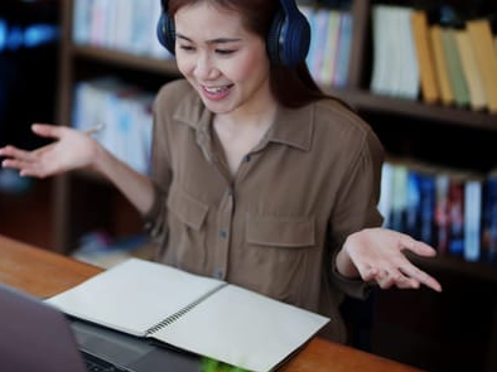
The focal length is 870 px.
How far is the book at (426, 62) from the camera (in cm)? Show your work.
Endpoints: (417, 10), (432, 103)
Real size: about 26.3 cm
Apparent size = sqrt((432 - 417)^2 + (103 - 10)^2) = 94 px
Distance = focal length * real size / apparent size = 870 * 26.3 / 94 = 243.4 cm
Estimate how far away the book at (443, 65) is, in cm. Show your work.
Endpoints: (433, 25), (448, 105)
Real size: about 22.5 cm
Apparent size = sqrt((448 - 433)^2 + (105 - 25)^2) = 81 px
Distance = focal length * real size / apparent size = 870 * 22.5 / 81 = 241.7 cm
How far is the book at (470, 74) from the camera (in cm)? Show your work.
Endpoints: (462, 30), (480, 109)
Real size: about 22.1 cm
Apparent size = sqrt((480 - 462)^2 + (109 - 30)^2) = 81 px
Distance = focal length * real size / apparent size = 870 * 22.1 / 81 = 237.4 cm
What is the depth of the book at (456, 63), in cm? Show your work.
Endpoints: (446, 29), (464, 106)
Real size: about 21.9 cm
Apparent size = sqrt((464 - 446)^2 + (106 - 29)^2) = 79 px
Distance = focal length * real size / apparent size = 870 * 21.9 / 79 = 241.2 cm
